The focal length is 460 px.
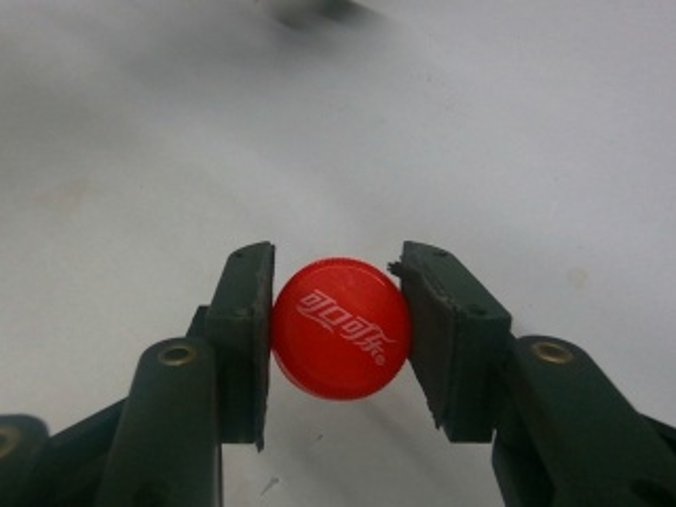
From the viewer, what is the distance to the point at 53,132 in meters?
0.190

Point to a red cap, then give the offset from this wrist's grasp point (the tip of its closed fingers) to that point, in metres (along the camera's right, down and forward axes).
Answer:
(341, 326), offset (0.002, 0.007, -0.030)

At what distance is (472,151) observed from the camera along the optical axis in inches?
6.82

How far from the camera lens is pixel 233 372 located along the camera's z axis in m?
0.072

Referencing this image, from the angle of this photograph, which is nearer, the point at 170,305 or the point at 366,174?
the point at 170,305

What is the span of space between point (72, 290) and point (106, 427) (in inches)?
4.45

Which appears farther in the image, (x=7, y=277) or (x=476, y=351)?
(x=7, y=277)

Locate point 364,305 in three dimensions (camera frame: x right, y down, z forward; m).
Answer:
(0.005, 0.009, 0.084)

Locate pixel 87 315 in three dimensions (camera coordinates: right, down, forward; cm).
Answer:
(-8.5, 2.1, 14.9)

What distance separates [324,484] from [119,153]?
148 millimetres

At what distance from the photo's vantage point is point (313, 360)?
8.2 centimetres

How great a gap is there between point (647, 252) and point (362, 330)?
0.115 meters

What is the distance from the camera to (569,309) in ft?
0.473

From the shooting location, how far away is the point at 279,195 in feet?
0.553

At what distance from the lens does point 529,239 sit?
0.156 meters

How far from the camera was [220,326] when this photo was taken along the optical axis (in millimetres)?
71
